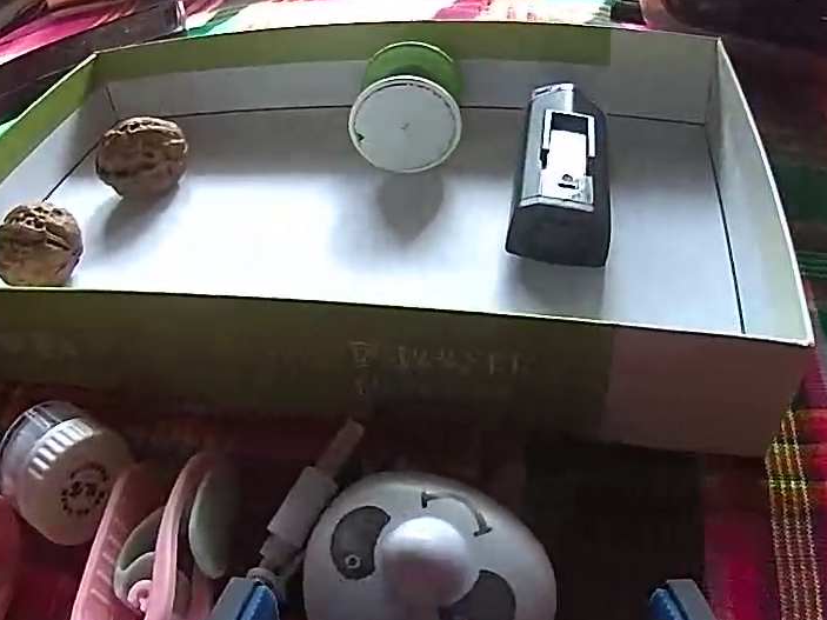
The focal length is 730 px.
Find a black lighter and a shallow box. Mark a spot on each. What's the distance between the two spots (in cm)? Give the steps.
Black lighter: at (561, 187), depth ≈ 17.7 cm
Shallow box: at (767, 352), depth ≈ 12.2 cm
Difference across the image ≈ 5.5 cm
Depth difference = 17.7 - 12.2 = 5.5 cm
Straight-line distance = sqrt(difference across the image^2 + depth difference^2) = sqrt(5.5^2 + 5.5^2) = 7.8 cm
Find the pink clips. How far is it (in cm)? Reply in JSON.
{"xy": [144, 575], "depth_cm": 12.4}
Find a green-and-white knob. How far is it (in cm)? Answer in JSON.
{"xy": [405, 117], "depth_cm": 20.3}
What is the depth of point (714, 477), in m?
0.145
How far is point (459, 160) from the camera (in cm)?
22.1
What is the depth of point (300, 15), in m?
0.331
